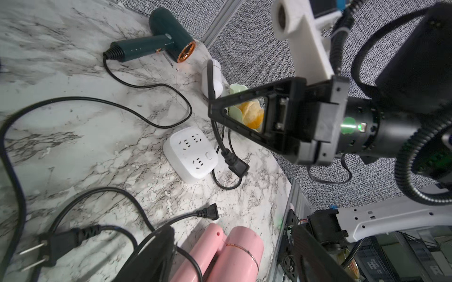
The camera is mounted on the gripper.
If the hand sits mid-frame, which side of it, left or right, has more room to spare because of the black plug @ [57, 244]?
right
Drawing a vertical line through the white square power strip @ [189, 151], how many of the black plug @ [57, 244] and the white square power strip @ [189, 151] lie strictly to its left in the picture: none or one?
one
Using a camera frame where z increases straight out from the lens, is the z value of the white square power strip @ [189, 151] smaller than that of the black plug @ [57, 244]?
no
